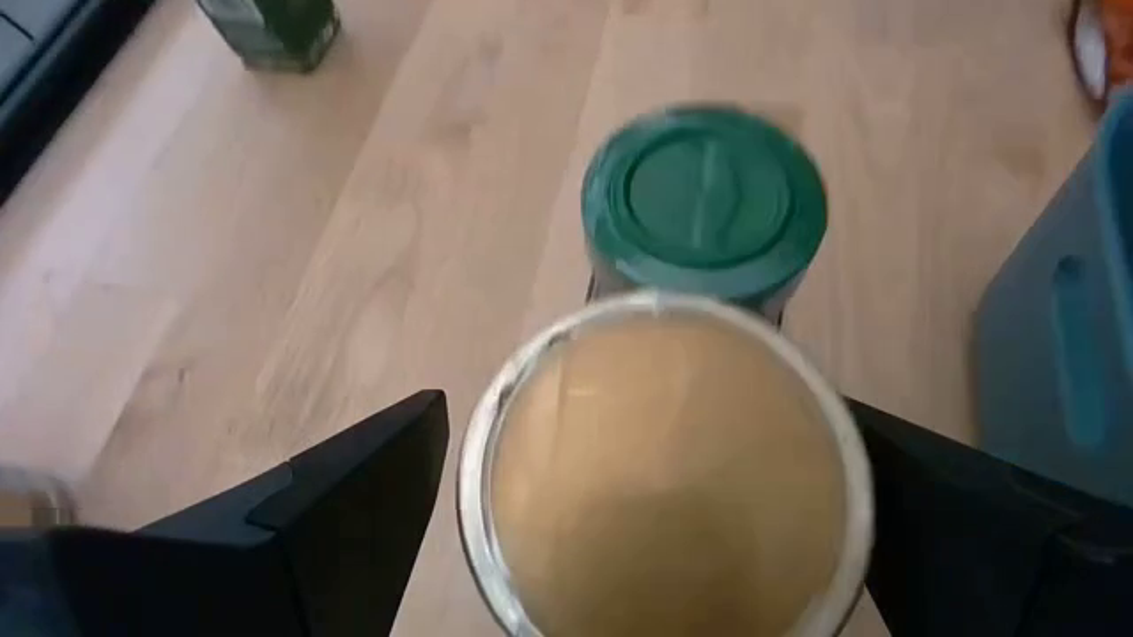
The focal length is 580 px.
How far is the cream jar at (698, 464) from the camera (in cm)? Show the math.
Actual span: about 5.6 cm
Opposite edges: (461, 464), (868, 464)
Span in pixels = 868 - 461 = 407 px
Depth = focal length * actual span / span in pixels = 580 * 5.6 / 407 = 8.0 cm
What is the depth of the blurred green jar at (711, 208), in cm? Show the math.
Actual span: about 4.4 cm
Opposite edges: (581, 190), (826, 225)
Span in pixels = sqrt((826 - 581)^2 + (225 - 190)^2) = 247 px
Depth = focal length * actual span / span in pixels = 580 * 4.4 / 247 = 10.3 cm
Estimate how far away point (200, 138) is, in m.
0.267
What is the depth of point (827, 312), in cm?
20.6
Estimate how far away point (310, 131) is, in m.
0.264
